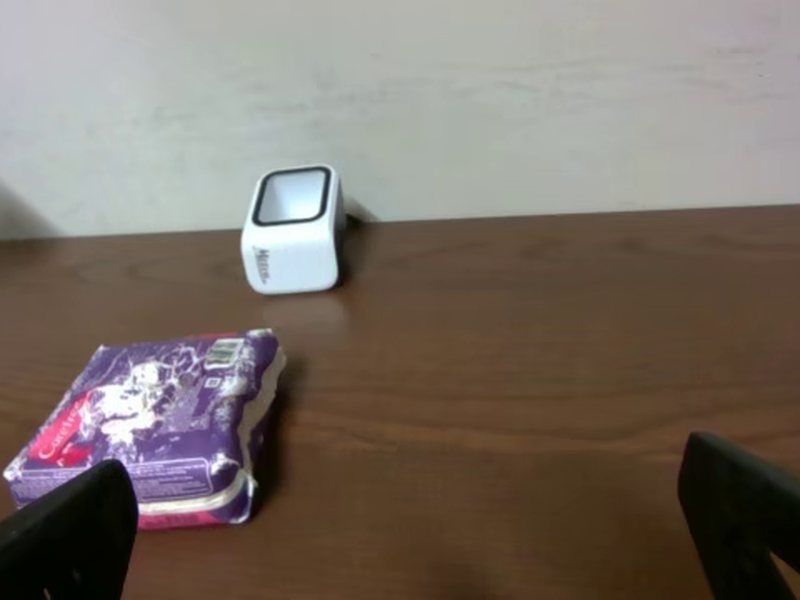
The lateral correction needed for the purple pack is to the left.
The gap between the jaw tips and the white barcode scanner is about 42.2 cm.
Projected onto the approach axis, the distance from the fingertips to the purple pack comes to 17.8 cm.
